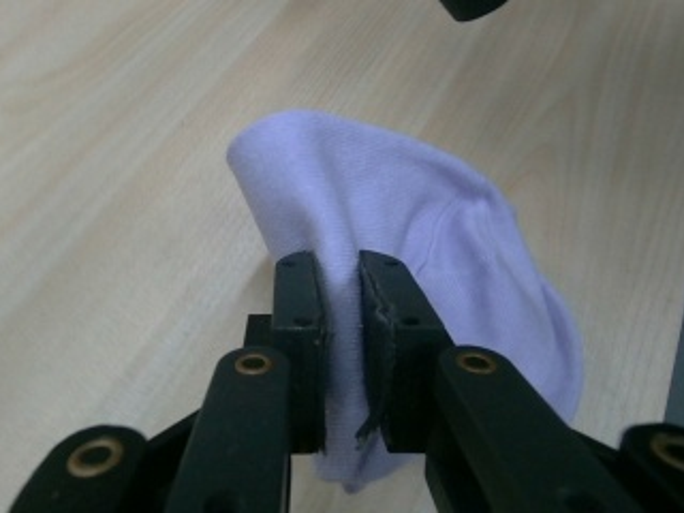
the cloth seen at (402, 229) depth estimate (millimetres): 115
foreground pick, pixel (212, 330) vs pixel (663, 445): pixel (663, 445)
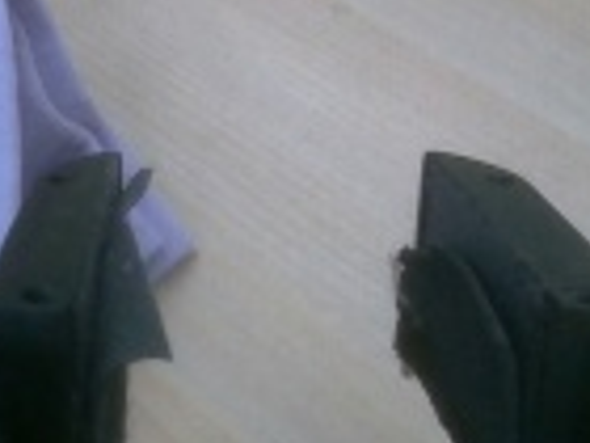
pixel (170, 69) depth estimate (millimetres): 187
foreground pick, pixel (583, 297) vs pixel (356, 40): pixel (583, 297)
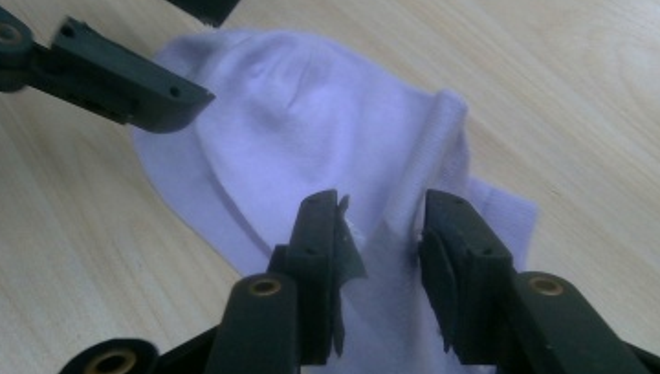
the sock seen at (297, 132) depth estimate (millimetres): 156
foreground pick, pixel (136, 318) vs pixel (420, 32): pixel (136, 318)
